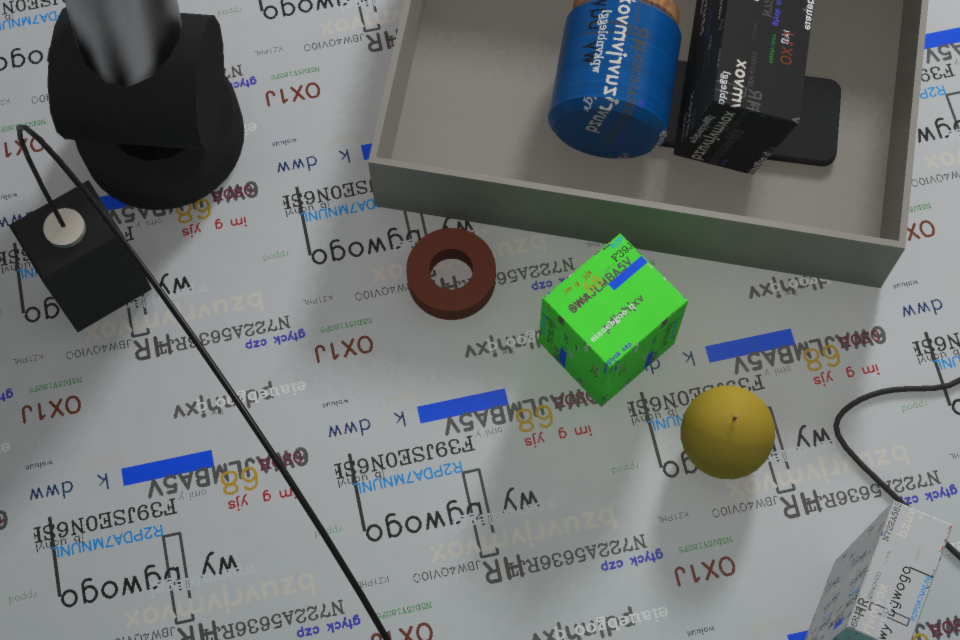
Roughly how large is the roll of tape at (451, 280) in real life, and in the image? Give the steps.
Actual size ≈ 6.9 cm
Opposite edges: (451, 228), (451, 319)
Size in pixels = 319 − 228 = 91 px
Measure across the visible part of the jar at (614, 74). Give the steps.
Actual size ≈ 8.5 cm
Opposite edges: (557, 66), (673, 84)
Size in pixels = √((673 − 557)² + (84 − 66)²) = 117 px
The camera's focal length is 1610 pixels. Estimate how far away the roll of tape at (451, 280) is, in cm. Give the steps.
Distance = focal length × actual size / size in pixels = 1610 × 6.9 / 91 = 122.1 cm
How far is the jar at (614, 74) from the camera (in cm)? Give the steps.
Distance = focal length × actual size / size in pixels = 1610 × 8.5 / 117 = 117.0 cm
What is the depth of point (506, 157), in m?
1.22
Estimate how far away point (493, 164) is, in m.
1.22
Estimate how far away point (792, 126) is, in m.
1.14
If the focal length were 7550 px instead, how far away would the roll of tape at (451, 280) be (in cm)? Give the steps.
Distance = focal length × actual size / size in pixels = 7550 × 6.9 / 91 = 572.5 cm
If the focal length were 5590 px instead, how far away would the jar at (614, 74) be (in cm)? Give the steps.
Distance = focal length × actual size / size in pixels = 5590 × 8.5 / 117 = 406.1 cm
